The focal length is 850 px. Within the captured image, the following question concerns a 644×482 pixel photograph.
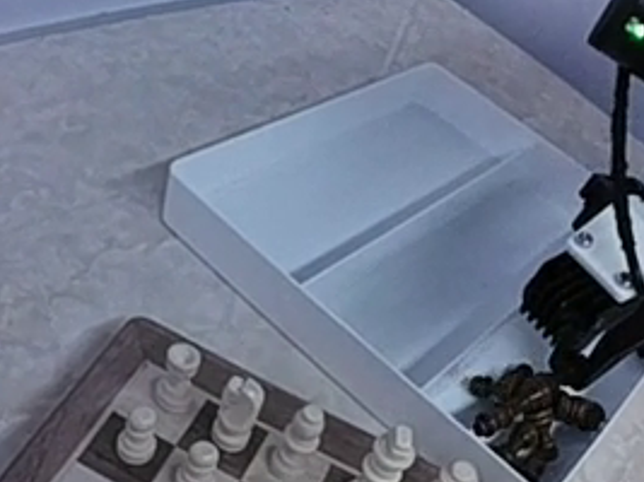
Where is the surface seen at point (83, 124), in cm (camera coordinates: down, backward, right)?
(-7.3, -52.0, -15.1)

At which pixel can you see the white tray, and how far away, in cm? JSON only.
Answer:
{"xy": [365, 203], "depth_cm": 53.9}

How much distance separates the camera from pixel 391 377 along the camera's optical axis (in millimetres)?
398

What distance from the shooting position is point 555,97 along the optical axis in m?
0.734

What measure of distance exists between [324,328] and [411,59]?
35.5 cm

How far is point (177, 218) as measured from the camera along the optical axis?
466 millimetres

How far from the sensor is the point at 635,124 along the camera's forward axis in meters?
0.770

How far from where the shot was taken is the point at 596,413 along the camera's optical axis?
43.4cm

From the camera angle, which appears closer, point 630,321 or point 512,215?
point 630,321

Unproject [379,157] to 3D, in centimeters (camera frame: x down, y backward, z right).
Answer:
(-5.7, -58.2, 4.0)

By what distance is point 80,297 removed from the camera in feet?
1.382

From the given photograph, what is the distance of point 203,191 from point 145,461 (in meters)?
0.202

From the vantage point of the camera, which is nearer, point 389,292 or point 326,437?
point 326,437

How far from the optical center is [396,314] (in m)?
0.474

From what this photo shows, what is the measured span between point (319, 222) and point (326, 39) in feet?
0.770

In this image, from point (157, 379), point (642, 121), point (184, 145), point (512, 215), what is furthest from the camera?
point (642, 121)

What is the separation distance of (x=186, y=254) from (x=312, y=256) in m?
0.074

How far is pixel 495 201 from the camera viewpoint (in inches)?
22.91
